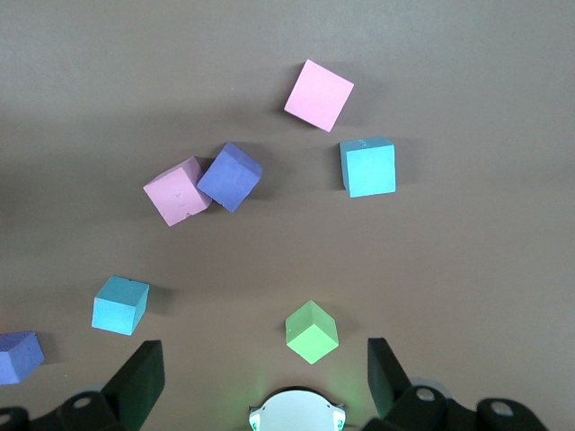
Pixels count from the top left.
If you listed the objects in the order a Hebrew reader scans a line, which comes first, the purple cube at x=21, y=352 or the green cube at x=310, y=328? the green cube
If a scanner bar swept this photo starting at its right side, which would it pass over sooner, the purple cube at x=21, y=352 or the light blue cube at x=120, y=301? the light blue cube
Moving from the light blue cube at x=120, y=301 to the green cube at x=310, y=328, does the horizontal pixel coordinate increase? yes
